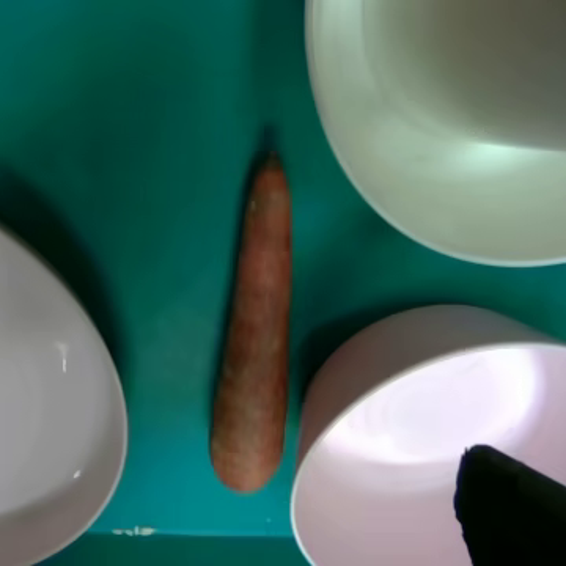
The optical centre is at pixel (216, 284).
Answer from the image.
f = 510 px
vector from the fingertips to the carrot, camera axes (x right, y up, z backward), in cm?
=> [1.3, -0.7, -8.2]
